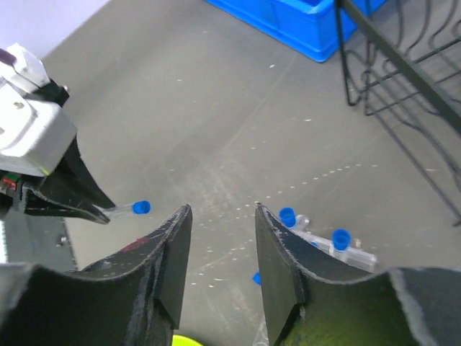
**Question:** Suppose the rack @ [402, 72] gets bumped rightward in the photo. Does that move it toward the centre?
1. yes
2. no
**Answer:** 2

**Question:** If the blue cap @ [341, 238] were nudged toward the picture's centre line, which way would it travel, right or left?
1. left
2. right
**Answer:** 1

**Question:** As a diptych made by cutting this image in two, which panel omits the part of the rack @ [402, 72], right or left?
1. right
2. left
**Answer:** 2

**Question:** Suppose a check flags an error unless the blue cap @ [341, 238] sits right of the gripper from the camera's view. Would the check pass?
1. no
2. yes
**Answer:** 2

